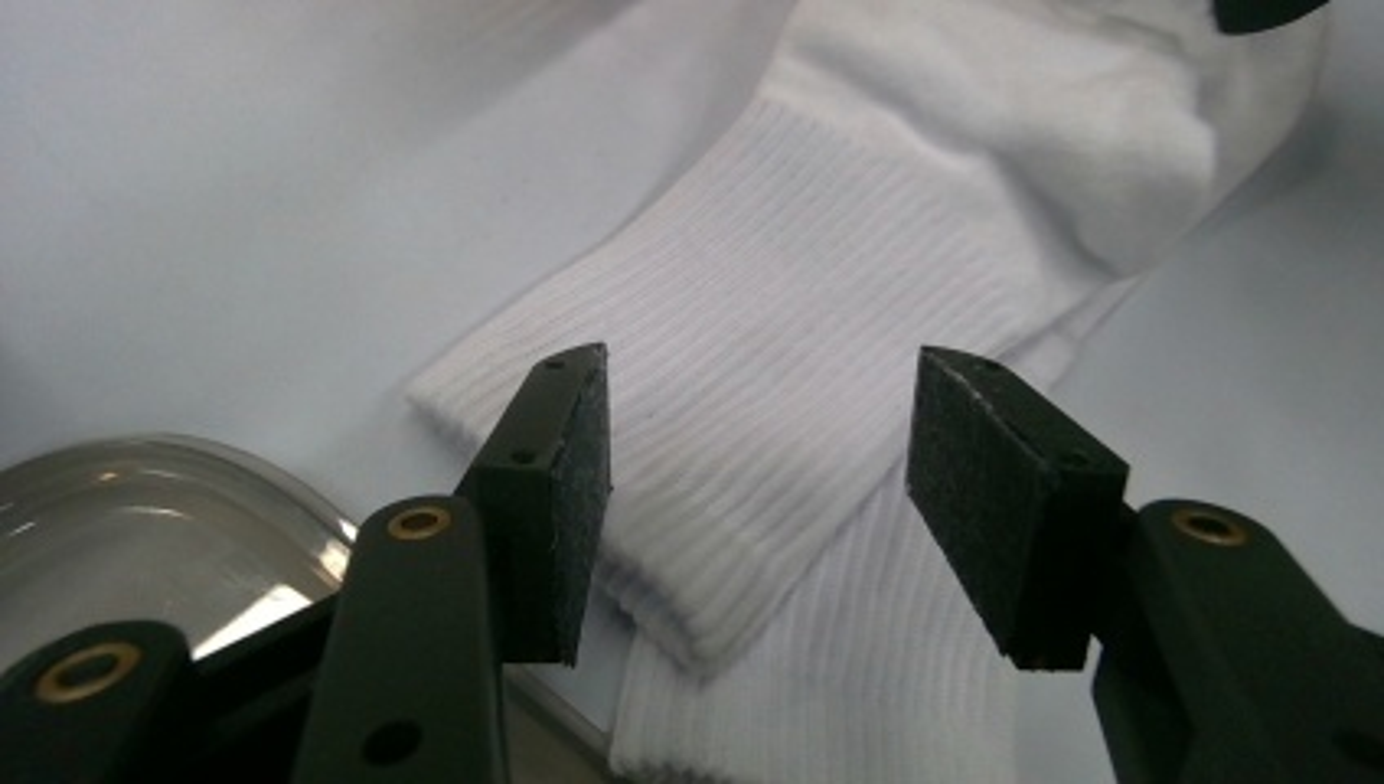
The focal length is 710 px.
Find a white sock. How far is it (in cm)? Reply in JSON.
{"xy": [974, 155], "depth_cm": 16.6}
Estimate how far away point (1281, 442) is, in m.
0.167
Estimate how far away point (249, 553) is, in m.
0.110
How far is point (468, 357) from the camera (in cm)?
13.2
